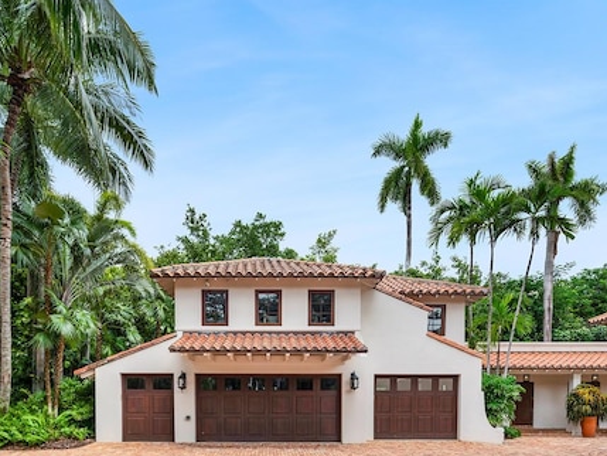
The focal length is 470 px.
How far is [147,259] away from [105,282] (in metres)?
2.27

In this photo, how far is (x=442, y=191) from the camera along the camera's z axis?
2798cm

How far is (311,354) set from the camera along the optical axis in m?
13.9

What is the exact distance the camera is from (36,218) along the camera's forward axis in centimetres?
1481

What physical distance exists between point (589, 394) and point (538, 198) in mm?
7191

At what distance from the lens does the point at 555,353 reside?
19.6 meters

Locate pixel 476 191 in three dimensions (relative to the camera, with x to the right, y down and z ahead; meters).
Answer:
(6.06, -1.25, 16.92)

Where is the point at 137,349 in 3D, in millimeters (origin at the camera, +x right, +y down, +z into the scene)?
(-5426, 3965, 14955)

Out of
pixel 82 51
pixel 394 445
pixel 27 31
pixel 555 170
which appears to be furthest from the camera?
pixel 555 170

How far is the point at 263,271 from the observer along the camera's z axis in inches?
587

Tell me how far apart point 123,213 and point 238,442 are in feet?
34.2

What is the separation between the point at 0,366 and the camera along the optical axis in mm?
13785

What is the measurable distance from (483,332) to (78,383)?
56.6ft

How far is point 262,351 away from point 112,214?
8895mm

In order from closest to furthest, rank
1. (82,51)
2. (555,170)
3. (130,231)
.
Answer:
1. (82,51)
2. (130,231)
3. (555,170)

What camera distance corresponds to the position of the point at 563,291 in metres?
32.4

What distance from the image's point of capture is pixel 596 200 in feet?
76.7

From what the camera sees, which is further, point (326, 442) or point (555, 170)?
point (555, 170)

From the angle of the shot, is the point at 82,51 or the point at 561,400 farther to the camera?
the point at 561,400

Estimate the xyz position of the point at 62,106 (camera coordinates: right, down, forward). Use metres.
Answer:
(-7.55, -3.78, 14.52)

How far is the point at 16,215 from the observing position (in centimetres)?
1507

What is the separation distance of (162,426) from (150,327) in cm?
966

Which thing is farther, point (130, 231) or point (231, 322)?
point (130, 231)
